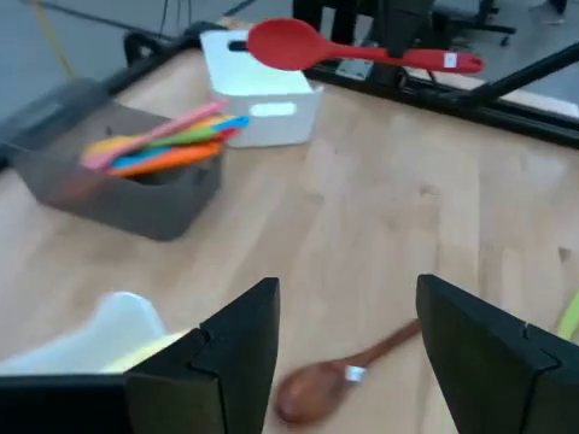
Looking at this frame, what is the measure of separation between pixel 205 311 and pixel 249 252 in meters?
0.077

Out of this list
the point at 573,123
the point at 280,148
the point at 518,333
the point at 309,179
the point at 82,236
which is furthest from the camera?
the point at 573,123

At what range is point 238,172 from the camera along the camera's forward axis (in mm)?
488

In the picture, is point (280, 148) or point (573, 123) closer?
point (280, 148)

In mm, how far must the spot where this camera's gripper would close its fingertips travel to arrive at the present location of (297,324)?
245

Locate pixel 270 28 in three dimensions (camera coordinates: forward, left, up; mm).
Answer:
(339, 16, 163)

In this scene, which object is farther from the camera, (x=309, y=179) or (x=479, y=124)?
(x=479, y=124)

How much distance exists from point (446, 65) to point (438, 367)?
0.322m

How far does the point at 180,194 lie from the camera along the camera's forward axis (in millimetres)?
361

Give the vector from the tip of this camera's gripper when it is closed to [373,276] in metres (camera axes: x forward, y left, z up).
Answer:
(0.278, -0.068, -0.040)

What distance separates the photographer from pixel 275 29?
340mm

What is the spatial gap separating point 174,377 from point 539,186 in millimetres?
589

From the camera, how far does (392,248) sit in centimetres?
41.6

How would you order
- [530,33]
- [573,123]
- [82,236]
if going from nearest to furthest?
[82,236] → [573,123] → [530,33]

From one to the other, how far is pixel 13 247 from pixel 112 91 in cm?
28.7

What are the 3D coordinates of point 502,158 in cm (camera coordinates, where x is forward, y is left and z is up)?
(55.9, -31.4, 8.6)

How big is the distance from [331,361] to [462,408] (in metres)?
0.244

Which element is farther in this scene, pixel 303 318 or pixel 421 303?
pixel 303 318

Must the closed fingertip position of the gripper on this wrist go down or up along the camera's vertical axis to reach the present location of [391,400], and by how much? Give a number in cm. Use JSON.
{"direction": "down", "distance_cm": 12.4}

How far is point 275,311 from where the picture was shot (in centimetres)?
9.3

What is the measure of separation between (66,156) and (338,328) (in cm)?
36.7

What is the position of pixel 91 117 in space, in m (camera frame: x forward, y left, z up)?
(0.476, 0.236, 0.119)

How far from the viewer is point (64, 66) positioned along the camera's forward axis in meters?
2.380

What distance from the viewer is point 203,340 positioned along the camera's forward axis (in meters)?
0.069

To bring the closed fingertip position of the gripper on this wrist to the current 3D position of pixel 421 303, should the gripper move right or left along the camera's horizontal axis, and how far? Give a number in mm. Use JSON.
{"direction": "right", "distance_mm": 19}

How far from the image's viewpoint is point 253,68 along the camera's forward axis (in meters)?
0.607

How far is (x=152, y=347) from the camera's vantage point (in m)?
0.226
